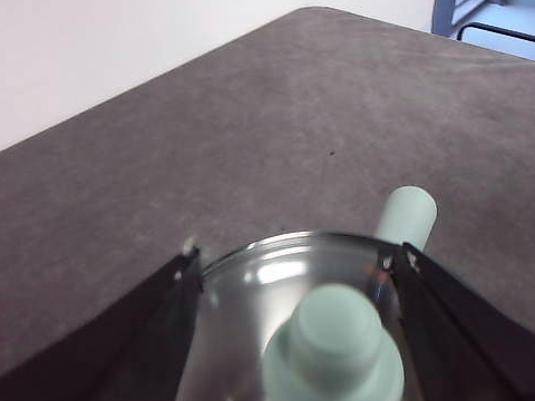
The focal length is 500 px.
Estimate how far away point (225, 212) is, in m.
0.48
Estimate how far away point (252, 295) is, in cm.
23.3
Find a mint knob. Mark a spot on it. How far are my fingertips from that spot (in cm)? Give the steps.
Where the fingertips would meet: at (299, 242), depth ≈ 13.3 cm
Mint knob: at (332, 355), depth ≈ 16.0 cm
Forward = object depth − fingertip depth = 16.0 − 13.3 = 2.7 cm
Right of the fingertips ≈ 1.1 cm
Down from the fingertips ≈ 4.1 cm
Total distance = √(forward² + right² + down²) = √(2.7² + 1.1² + 4.1²) = 5.0 cm
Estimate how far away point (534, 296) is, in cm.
40.1
